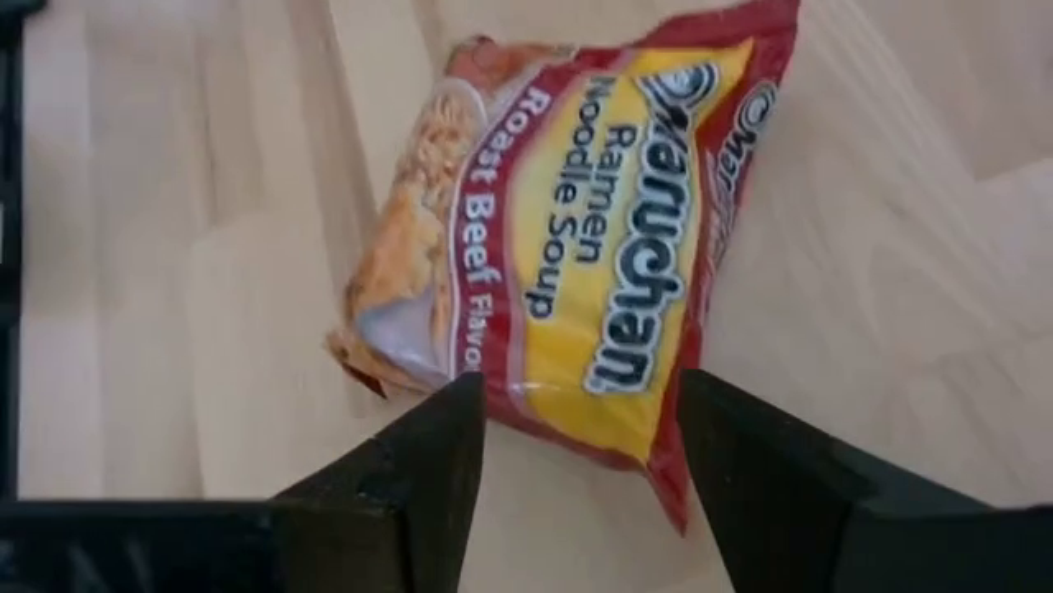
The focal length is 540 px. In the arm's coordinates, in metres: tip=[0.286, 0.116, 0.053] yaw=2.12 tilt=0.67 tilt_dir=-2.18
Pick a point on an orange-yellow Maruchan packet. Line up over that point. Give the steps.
Orange-yellow Maruchan packet: pixel (532, 280)
Where the gripper would land: (596, 395)
Offset right in the image ~ -0.014 m
Offset up in the image ~ 0.029 m
Image right, in the arm's axes = (cos(yaw), sin(yaw)) = (cos(2.12), sin(2.12)) = (-0.522, 0.853)
Image up, in the arm's axes = (-sin(yaw), cos(yaw)) = (-0.853, -0.522)
Move = offset right * image right + offset up * image up = -0.014 * (-0.522, 0.853) + 0.029 * (-0.853, -0.522) = (-0.017, -0.027) m
Target = tip + move = (0.286, 0.116) + (-0.017, -0.027) = (0.269, 0.089) m
Length of the move = sqrt((-0.017)**2 + (-0.027)**2) = 0.032 m
Already lined up (within 0.02 m)? 0.032 >= 0.02, so no
